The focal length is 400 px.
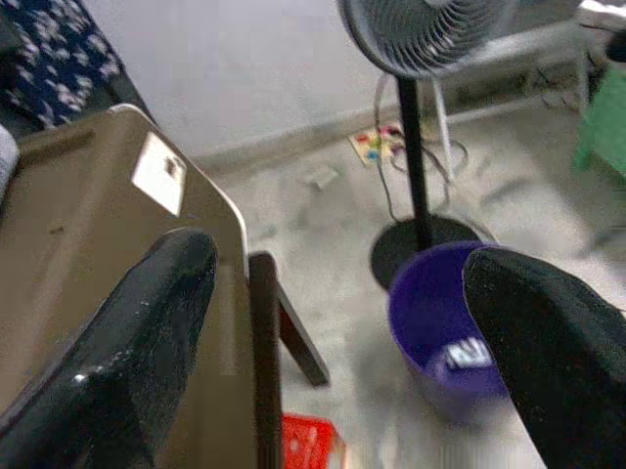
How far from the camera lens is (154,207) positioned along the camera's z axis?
0.36m

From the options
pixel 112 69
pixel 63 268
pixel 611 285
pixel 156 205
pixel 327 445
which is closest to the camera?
pixel 63 268

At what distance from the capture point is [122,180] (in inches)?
13.37

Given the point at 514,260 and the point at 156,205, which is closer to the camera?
the point at 514,260

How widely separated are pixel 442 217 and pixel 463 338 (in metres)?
0.38

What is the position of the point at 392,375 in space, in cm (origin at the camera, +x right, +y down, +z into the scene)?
(17.3, 31.3, 89.3)

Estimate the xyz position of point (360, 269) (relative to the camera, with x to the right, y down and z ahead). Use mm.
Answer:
(123, 90, 1099)

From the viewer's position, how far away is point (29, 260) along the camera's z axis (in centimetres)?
27.5

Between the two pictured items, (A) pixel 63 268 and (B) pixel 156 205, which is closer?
(A) pixel 63 268

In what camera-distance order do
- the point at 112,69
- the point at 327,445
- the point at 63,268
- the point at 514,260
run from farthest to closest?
the point at 112,69 → the point at 327,445 → the point at 63,268 → the point at 514,260

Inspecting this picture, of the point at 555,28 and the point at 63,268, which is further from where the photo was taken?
the point at 555,28

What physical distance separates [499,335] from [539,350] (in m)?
0.01

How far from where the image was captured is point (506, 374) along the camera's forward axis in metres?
0.09

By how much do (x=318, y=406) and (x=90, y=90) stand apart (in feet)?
3.28

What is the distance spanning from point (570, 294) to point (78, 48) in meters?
1.25

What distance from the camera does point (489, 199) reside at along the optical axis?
1.16m

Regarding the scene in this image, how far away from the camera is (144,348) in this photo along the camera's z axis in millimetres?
61

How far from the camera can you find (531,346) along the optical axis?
75mm

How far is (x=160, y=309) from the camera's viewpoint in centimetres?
6.5

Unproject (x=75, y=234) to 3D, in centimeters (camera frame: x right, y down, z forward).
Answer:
(-16.5, -0.2, 27.1)

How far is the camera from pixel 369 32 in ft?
1.87

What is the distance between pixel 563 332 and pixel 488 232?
1100 mm
